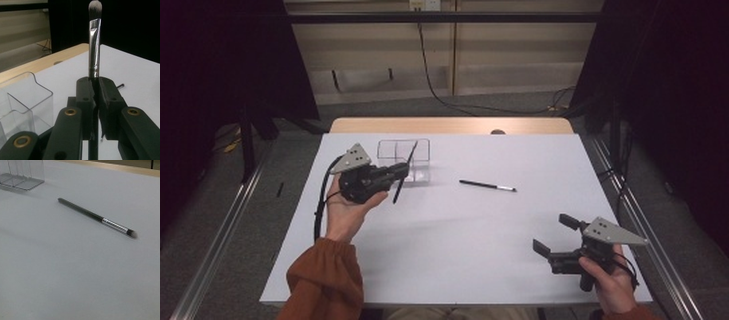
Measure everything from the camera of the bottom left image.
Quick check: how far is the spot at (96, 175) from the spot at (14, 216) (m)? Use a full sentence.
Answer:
In the real scene, the spot at (96, 175) and the spot at (14, 216) are separated by 0.221 m, point to point.
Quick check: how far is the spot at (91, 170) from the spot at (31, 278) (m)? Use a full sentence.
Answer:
In the real scene, the spot at (91, 170) and the spot at (31, 278) are separated by 0.337 m, point to point.
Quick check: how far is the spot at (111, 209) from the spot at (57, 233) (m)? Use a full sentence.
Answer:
In the real scene, the spot at (111, 209) and the spot at (57, 233) are separated by 0.104 m, point to point.
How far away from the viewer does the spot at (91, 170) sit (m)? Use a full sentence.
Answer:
The spot at (91, 170) appears at a camera distance of 0.467 m.
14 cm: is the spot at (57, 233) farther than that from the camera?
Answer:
Yes.
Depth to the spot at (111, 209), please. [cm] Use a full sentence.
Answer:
The range from the camera to the spot at (111, 209) is 32.5 cm.
